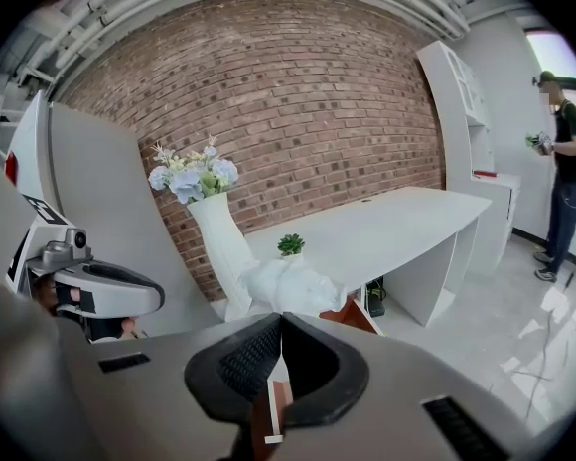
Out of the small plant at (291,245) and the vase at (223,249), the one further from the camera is the small plant.
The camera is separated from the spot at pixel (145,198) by 55.5 cm.
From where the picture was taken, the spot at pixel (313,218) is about 78.9 cm away.
